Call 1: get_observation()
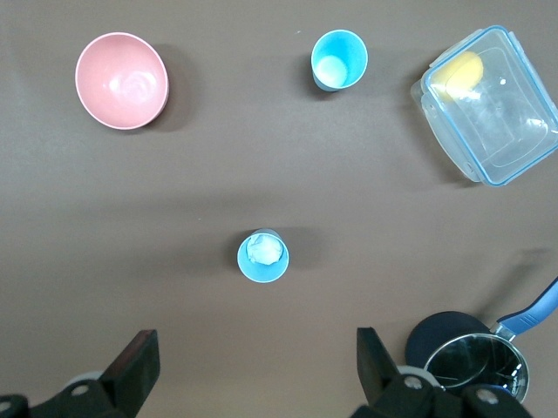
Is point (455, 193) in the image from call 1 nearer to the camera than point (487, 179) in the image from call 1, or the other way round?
Point (487, 179) in the image from call 1
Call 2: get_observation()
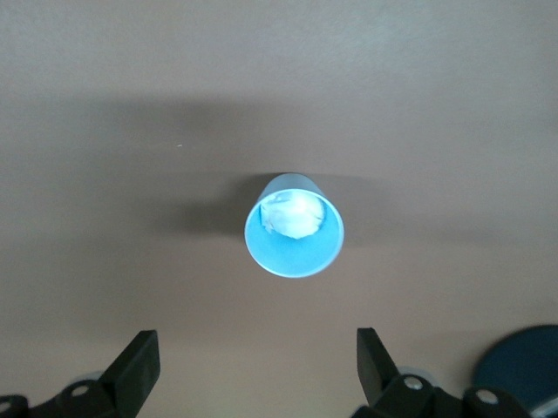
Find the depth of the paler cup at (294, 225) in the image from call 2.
About 30.8 cm
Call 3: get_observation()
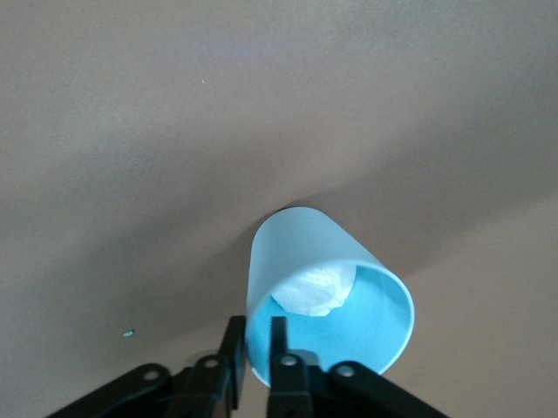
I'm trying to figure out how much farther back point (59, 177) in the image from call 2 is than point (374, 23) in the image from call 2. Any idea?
About 5.3 cm
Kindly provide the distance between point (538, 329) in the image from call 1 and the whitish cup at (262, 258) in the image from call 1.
About 51.4 cm
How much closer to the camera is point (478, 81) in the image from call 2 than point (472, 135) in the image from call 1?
19.7 cm
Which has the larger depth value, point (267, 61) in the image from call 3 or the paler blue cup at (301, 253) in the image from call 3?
Point (267, 61) in the image from call 3
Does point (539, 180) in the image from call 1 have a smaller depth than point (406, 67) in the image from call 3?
No
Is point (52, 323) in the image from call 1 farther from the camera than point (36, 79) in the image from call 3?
Yes
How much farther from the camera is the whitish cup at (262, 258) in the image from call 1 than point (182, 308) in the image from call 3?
31.2 cm
